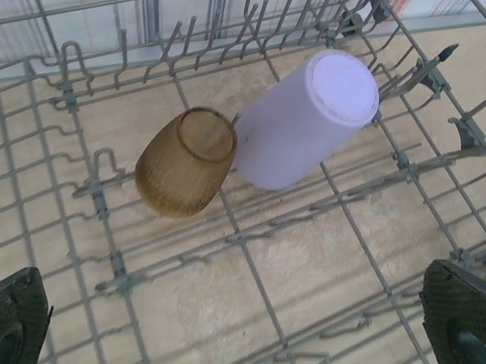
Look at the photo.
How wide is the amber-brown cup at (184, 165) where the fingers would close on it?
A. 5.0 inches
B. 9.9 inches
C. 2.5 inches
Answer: C. 2.5 inches
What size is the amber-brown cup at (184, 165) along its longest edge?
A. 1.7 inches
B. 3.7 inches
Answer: B. 3.7 inches
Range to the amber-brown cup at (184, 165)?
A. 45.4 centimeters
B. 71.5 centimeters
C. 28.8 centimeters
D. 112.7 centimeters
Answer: C. 28.8 centimeters
